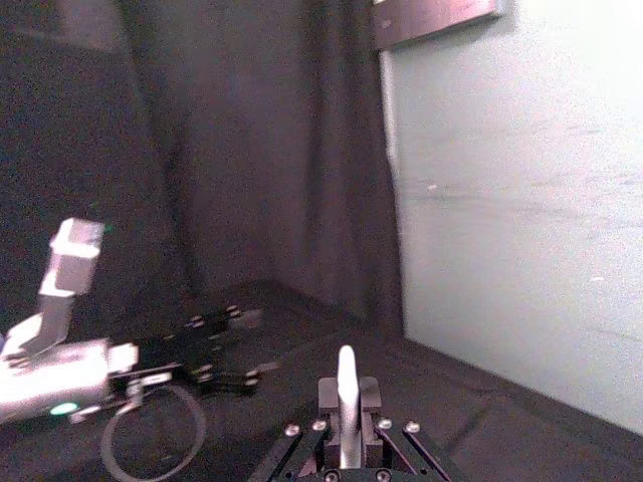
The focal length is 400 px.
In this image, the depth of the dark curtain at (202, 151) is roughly eighty centimetres.
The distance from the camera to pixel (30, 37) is sixty-two centimetres.
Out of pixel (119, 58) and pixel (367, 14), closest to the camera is pixel (119, 58).
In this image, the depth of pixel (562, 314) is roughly seventy-one centimetres.
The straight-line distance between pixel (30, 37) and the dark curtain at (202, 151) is thirty-one centimetres.
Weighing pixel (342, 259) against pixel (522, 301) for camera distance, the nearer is pixel (522, 301).
